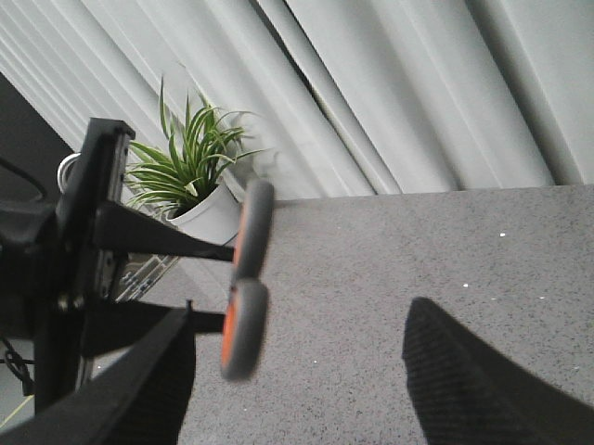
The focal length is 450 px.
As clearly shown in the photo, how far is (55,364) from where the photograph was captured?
0.214 metres

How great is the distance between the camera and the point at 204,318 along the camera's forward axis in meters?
0.251

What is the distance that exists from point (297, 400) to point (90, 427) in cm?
56.2

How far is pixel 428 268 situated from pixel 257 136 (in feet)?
1.793

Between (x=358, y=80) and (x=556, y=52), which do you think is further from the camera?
(x=358, y=80)

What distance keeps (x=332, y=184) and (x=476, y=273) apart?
0.465 meters

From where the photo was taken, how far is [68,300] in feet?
0.709

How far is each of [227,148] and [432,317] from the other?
1.078 meters

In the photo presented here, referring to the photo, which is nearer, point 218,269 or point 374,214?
point 374,214

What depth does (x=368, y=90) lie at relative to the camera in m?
0.736

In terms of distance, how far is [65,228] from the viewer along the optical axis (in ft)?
0.709

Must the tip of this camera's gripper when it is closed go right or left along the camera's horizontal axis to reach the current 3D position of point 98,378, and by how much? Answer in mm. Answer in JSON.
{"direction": "left", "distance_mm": 36}

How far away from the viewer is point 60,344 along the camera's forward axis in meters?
0.216

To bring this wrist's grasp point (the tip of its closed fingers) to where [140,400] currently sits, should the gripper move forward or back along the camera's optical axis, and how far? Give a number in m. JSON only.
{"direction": "back", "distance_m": 0.040}

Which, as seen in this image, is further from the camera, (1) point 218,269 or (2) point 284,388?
(1) point 218,269

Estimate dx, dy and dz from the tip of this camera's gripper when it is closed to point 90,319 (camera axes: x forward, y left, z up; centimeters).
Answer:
(10.5, 10.3, -2.0)

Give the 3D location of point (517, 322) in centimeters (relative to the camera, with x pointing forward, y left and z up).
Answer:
(49.1, -23.2, -11.7)

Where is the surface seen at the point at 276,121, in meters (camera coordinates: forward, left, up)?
(0.976, 0.053, 0.196)

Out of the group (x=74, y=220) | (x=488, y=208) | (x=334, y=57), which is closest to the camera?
(x=74, y=220)

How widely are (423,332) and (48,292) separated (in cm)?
18.5

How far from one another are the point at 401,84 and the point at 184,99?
1.983ft

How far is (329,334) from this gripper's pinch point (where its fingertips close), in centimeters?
55.8

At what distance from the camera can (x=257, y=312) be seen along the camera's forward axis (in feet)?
0.495

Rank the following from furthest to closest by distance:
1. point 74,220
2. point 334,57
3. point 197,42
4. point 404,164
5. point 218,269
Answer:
point 218,269, point 197,42, point 404,164, point 334,57, point 74,220

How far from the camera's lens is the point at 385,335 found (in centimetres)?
58.9

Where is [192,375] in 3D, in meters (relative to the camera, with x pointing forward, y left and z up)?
(0.109, 0.026, -0.039)

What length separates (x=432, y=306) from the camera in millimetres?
107
